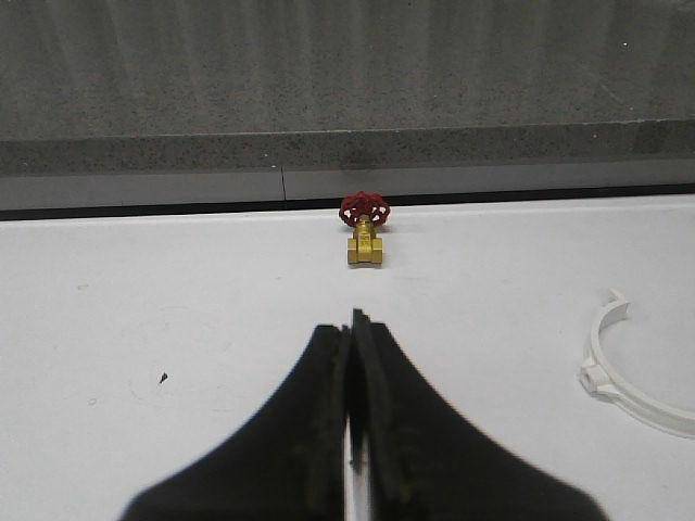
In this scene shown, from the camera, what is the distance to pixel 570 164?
0.58 metres

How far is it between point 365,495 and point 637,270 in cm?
49.0

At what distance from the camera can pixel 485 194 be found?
61.1 cm

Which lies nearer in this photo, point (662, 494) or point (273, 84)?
point (662, 494)

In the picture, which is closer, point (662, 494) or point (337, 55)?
point (662, 494)

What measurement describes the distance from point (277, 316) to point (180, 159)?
204 mm

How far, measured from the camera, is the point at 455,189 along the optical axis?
60.5 centimetres

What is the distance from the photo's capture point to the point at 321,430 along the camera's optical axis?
77mm

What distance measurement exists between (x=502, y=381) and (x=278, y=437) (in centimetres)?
36.4

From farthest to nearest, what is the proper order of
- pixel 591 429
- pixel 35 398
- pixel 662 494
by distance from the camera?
pixel 35 398 > pixel 591 429 > pixel 662 494

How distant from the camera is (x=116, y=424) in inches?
15.15

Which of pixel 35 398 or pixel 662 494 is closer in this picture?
pixel 662 494

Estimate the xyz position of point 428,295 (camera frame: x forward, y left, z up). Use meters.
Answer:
(0.484, -0.073, -0.054)

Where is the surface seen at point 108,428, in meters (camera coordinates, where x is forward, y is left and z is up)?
(0.382, 0.171, -0.137)

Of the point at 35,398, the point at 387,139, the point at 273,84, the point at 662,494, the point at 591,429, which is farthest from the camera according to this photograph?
the point at 273,84

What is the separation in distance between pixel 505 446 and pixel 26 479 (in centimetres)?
31.9

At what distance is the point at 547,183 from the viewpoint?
1.972 feet

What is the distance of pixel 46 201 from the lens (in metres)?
0.60

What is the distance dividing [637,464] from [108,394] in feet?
1.23

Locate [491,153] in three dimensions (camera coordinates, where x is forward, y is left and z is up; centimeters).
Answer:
(55.5, -14.9, 8.6)

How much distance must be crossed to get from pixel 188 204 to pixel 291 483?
0.58 meters

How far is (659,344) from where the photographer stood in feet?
1.41

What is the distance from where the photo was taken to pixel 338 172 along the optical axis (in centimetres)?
58.7
